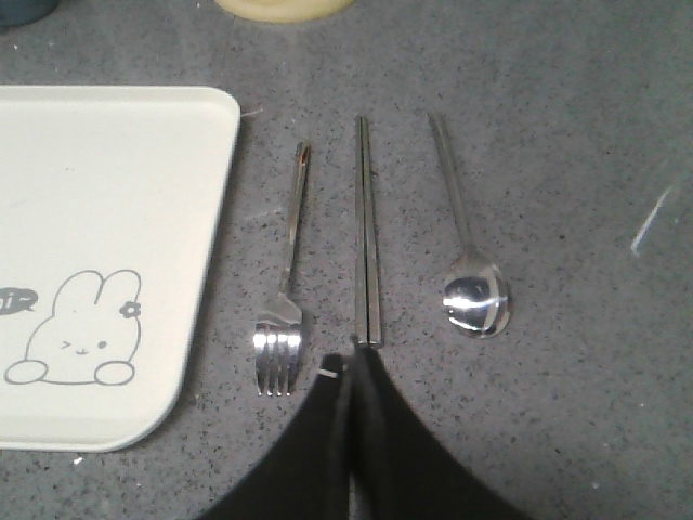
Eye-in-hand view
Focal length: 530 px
With a tolerance of 4.3 cm, is the gripper pointed at the steel fork at x=284, y=304? Format: JSON
Answer:
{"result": false}
Forward distance along the gripper's pointing direction, fingertips to the spoon at x=468, y=272? Give it in cm. Roughly is fine. Format: JSON
Answer:
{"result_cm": 19}
sideways move needed to align with the spoon at x=468, y=272? Give it in cm. Roughly is fine. Format: JSON Count right as positive.
Answer:
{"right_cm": 7}
